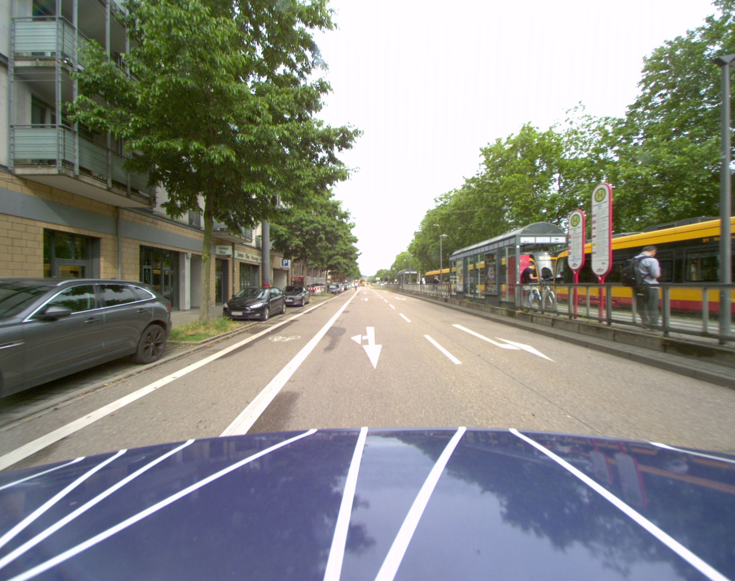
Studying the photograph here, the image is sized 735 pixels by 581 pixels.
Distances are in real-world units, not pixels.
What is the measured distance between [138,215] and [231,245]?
26.2 ft

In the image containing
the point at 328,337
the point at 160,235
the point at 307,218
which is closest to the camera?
the point at 328,337

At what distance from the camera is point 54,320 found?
3808mm

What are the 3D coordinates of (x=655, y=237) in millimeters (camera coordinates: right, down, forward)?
(11097, -2047, 11208)

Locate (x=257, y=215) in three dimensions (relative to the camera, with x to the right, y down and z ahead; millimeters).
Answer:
(-4246, -2893, 11018)

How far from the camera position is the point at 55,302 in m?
4.05

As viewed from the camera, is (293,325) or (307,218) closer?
(293,325)

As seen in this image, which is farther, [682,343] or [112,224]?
[112,224]

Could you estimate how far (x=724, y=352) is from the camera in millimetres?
4351

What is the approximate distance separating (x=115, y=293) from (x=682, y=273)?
1638cm

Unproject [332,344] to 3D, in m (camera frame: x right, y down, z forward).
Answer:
(-0.97, 1.51, 8.14)

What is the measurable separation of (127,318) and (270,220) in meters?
6.43

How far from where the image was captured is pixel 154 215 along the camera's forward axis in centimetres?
1236

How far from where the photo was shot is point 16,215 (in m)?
7.33

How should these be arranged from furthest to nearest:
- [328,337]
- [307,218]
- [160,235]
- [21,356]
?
[307,218], [160,235], [328,337], [21,356]

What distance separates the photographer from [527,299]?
10.5 m

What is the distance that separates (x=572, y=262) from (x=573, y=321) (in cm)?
156

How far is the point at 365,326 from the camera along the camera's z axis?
1145 centimetres

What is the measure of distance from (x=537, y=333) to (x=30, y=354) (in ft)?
33.2

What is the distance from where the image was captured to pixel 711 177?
19886 mm

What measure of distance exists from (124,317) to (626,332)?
963cm

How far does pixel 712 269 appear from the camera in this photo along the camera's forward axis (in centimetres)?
1149

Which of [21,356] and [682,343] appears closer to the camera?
[21,356]
